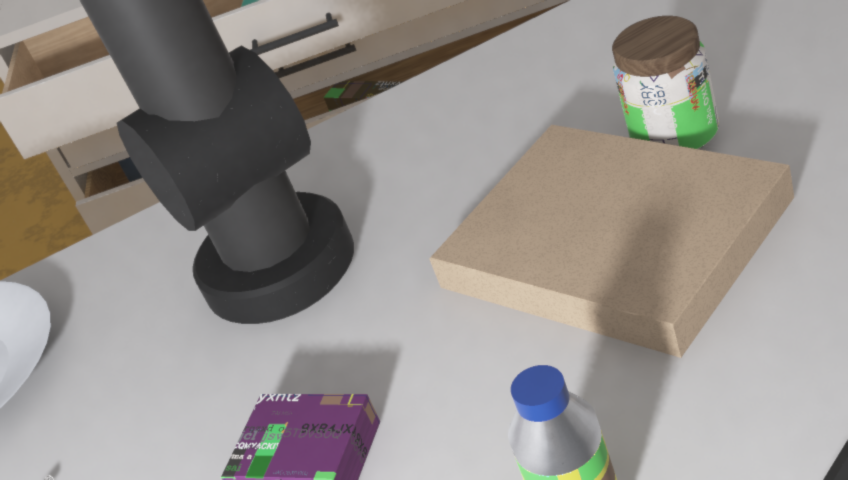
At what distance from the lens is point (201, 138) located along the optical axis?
2.875 feet

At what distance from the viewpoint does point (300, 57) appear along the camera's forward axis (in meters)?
1.681

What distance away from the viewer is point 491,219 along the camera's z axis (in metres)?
0.925

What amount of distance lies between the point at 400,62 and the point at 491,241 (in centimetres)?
118.3

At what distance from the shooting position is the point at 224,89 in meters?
0.882

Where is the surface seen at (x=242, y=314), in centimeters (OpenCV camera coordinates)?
(-14.2, 5.8, 95.7)

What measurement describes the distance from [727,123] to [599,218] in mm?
168

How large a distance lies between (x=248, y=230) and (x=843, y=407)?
45.0cm

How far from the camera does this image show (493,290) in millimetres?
887

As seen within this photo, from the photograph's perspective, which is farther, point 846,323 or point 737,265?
point 737,265

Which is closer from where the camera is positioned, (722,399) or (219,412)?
(722,399)

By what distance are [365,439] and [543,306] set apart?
0.157 meters

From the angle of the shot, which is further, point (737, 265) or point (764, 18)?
point (764, 18)

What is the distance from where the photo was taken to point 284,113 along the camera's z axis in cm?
90.1

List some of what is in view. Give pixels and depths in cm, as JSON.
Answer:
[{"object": "box", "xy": [616, 235], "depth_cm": 86.7}, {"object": "bottle", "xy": [555, 430], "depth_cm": 66.1}]

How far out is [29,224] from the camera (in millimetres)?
2579

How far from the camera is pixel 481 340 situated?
873 mm

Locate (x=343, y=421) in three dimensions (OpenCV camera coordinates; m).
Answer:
(-0.053, 0.120, 0.809)
